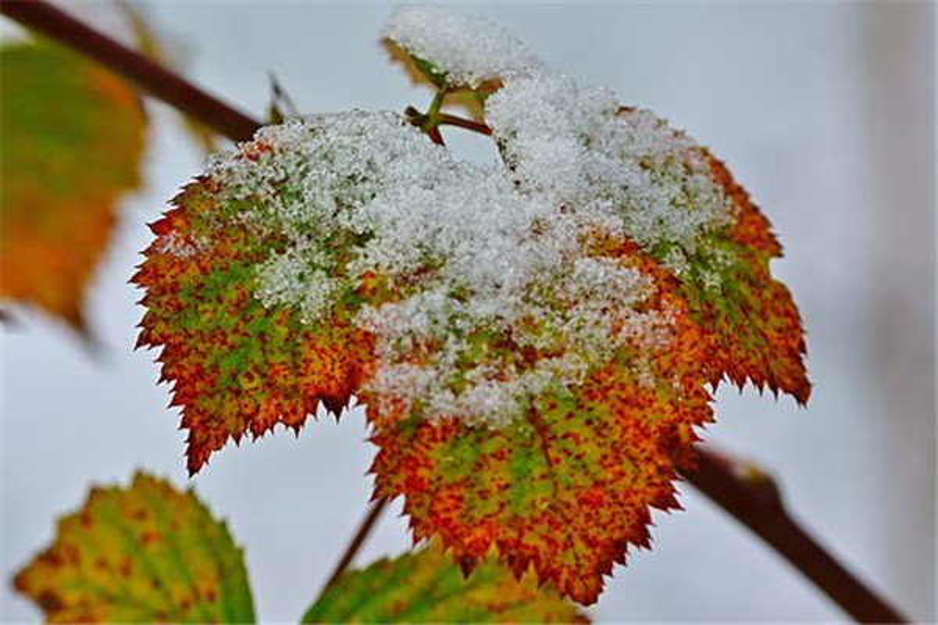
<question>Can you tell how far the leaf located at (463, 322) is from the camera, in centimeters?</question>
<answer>roughly 20.6 centimeters</answer>
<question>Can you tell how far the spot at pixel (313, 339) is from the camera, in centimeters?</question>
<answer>roughly 20.9 centimeters</answer>
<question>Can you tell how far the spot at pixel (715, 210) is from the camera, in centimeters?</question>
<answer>roughly 23.1 centimeters</answer>
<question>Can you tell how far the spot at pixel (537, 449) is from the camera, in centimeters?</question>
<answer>roughly 20.7 centimeters</answer>
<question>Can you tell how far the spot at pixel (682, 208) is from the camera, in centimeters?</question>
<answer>roughly 22.5 centimeters</answer>
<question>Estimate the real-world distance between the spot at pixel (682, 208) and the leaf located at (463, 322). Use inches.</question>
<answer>roughly 1.3 inches</answer>
